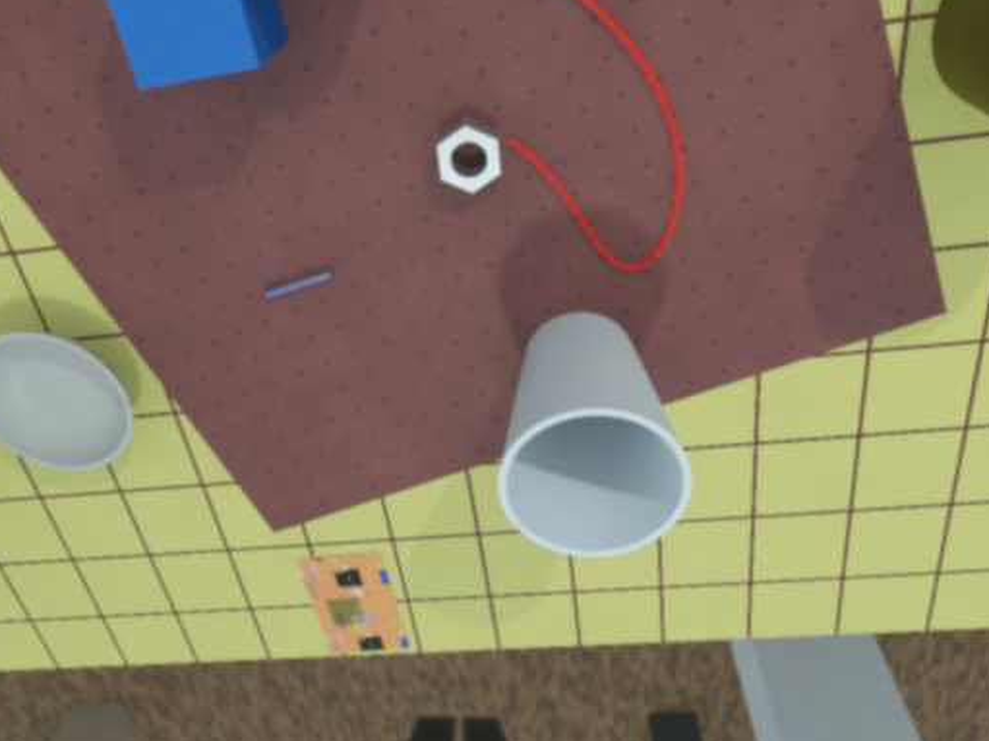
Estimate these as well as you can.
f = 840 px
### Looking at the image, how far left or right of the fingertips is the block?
9.9cm left

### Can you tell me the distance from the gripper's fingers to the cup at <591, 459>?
30.7cm

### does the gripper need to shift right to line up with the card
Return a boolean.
false

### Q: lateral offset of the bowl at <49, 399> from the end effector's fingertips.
22.7cm left

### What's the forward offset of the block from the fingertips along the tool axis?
25.6cm

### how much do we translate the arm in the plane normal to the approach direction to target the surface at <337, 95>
5.6cm left, 1.6cm up

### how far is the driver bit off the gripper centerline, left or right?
8.1cm left

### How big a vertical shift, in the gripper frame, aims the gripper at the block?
5.9cm up

